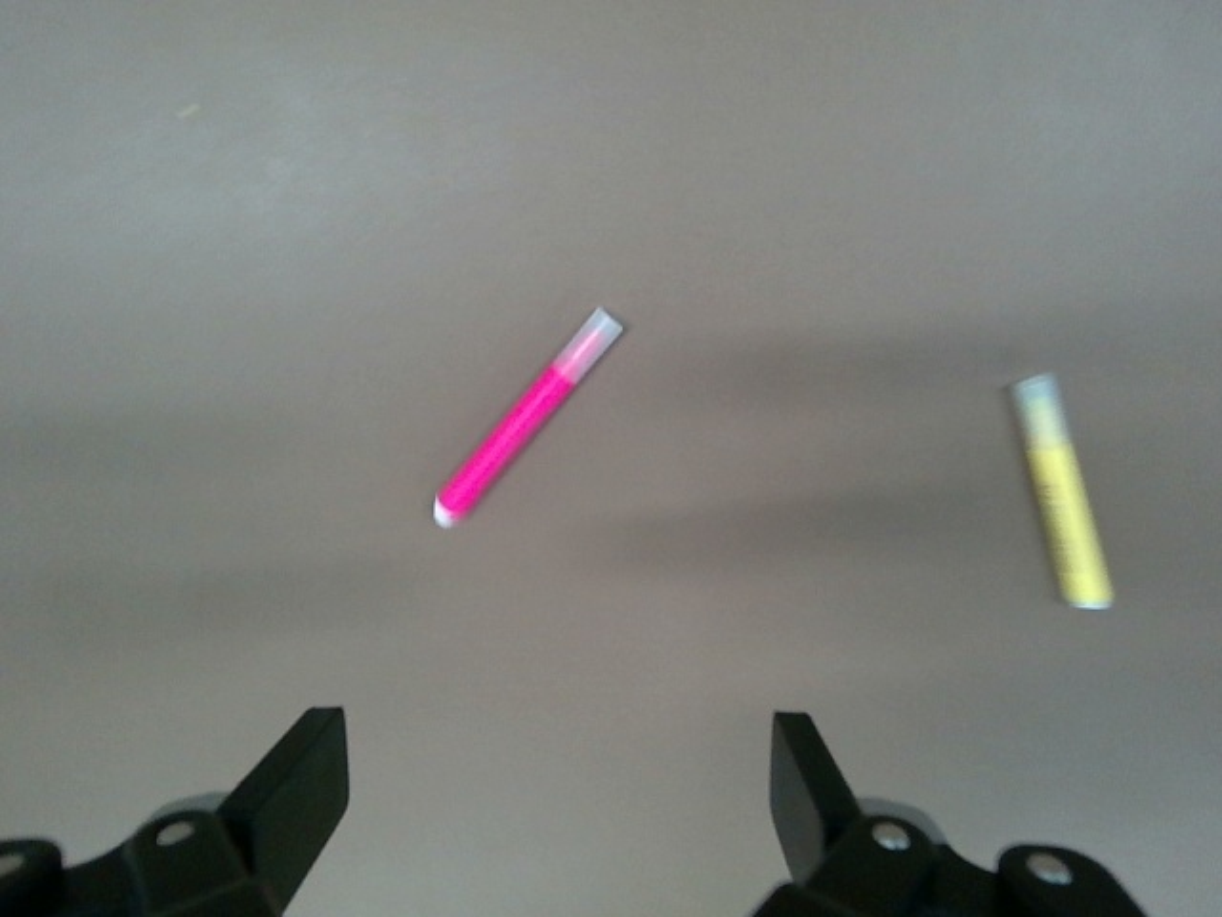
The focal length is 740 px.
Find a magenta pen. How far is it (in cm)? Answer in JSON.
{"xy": [592, 342], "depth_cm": 35.7}
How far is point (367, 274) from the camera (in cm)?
35.3
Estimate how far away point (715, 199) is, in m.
0.344
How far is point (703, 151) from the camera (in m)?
0.338
